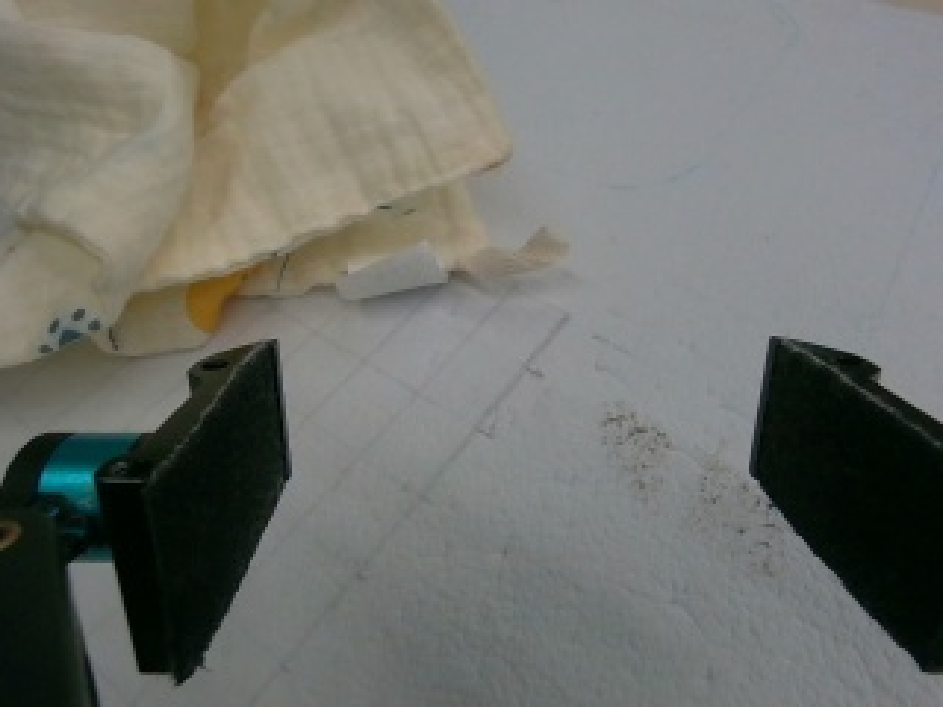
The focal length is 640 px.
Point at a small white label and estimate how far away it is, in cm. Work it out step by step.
Position in the image: (393, 272)
Edge pixels: (340, 296), (440, 260)
Size in the image = sqrt((440 - 340)**2 + (296 - 260)**2) = 106 px
Actual size ~ 3.3 cm
Depth = focal length * actual size / size in the image = 640 * 3.3 / 106 = 19.9 cm
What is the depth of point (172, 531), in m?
0.067
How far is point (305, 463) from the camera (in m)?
0.165
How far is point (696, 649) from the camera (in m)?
0.133
